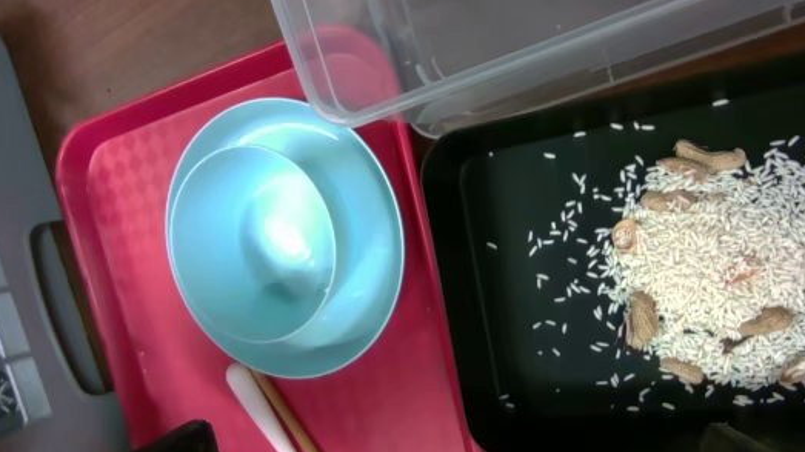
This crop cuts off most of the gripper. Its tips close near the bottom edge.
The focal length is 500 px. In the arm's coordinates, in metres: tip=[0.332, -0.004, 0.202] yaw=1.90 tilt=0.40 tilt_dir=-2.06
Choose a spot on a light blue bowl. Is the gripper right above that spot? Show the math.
Light blue bowl: at (274, 125)
Going straight down, the gripper lands at: (557, 275)
Error right in the picture ≈ -0.183 m
Error up in the picture ≈ 0.091 m
Picture right, in the arm's axes = (cos(yaw), sin(yaw)) = (cos(1.90), sin(1.90)) = (-0.323, 0.946)
Picture up, in the arm's axes = (-sin(yaw), cos(yaw)) = (-0.946, -0.323)
Move = error right × picture right + error up × picture up = -0.183 × (-0.323, 0.946) + 0.091 × (-0.946, -0.323) = (-0.027, -0.203) m
New position = tip + move = (0.332, -0.004) + (-0.027, -0.203) = (0.305, -0.207) m
Length of the move = √((-0.027)² + (-0.203)²) = 0.205 m
Lined up (within 0.02 m)? 0.205 ≥ 0.02, so no
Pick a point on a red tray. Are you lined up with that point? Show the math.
Red tray: at (377, 411)
Going straight down, the gripper lands at: (557, 275)
Error right in the picture ≈ -0.121 m
Error up in the picture ≈ -0.103 m
Picture right, in the arm's axes = (cos(yaw), sin(yaw)) = (cos(1.90), sin(1.90)) = (-0.323, 0.946)
Picture up, in the arm's axes = (-sin(yaw), cos(yaw)) = (-0.946, -0.323)
Move = error right × picture right + error up × picture up = -0.121 × (-0.323, 0.946) + (-0.103) × (-0.946, -0.323) = (0.137, -0.081) m
New position = tip + move = (0.332, -0.004) + (0.137, -0.081) = (0.469, -0.085) m
Length of the move = √(0.137² + (-0.081)²) = 0.159 m
Lined up (within 0.02 m)? 0.159 ≥ 0.02, so no
